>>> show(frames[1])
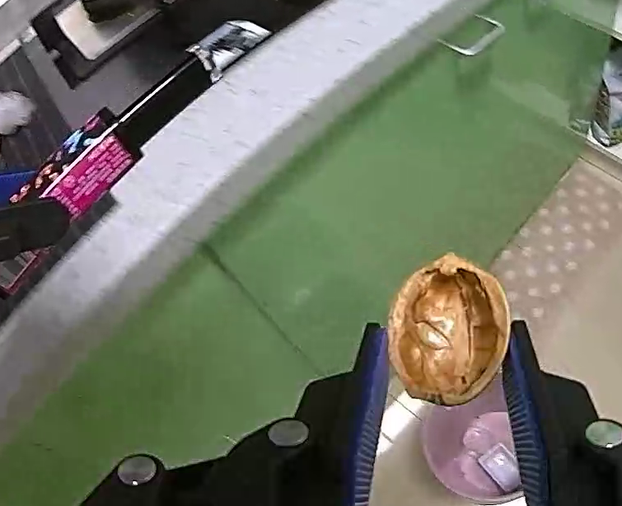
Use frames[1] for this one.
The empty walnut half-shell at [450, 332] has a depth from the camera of 11.9 cm.
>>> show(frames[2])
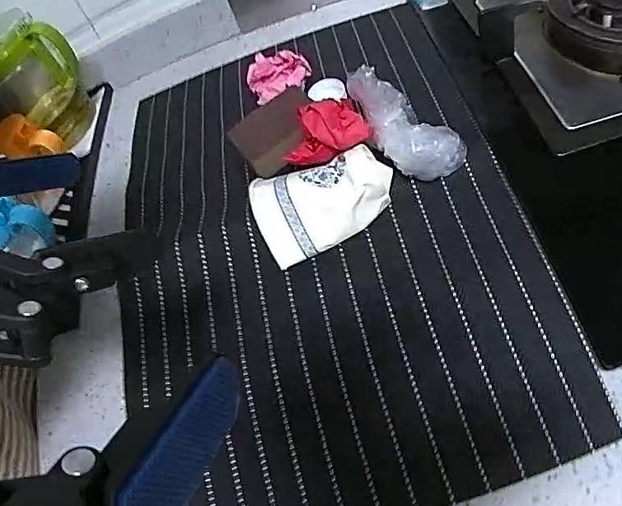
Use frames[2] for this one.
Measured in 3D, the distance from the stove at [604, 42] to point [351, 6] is 27.4 cm.
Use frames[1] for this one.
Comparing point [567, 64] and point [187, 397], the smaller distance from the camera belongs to point [187, 397].
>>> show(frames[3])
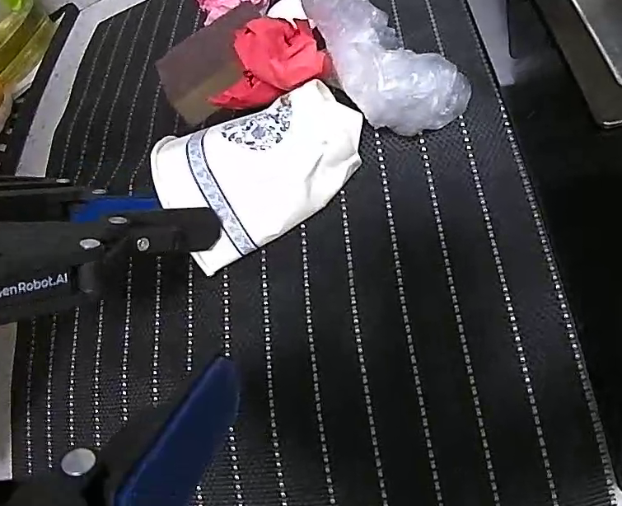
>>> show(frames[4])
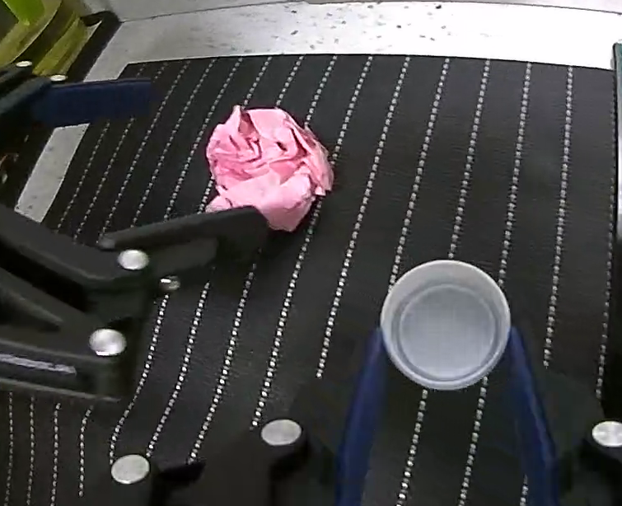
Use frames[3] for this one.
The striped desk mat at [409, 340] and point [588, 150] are 11.2 cm apart.
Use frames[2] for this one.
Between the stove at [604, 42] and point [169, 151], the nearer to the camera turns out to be the stove at [604, 42].
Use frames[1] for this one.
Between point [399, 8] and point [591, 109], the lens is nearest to point [399, 8].
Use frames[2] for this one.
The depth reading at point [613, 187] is 29.1 cm.
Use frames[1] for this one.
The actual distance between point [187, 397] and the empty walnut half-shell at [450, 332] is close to 43.0 cm.
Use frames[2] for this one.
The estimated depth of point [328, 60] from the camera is 45.1 cm.
